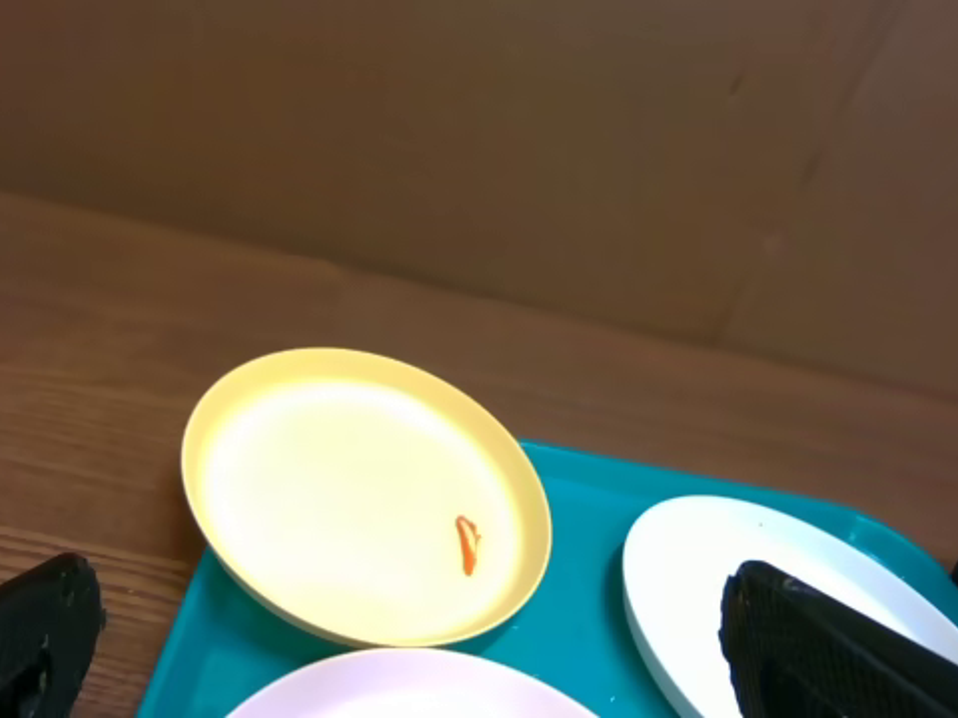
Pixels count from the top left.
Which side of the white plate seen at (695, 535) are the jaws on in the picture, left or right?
left
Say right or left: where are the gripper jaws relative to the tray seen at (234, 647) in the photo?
right
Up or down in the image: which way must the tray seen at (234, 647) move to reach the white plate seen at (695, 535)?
up
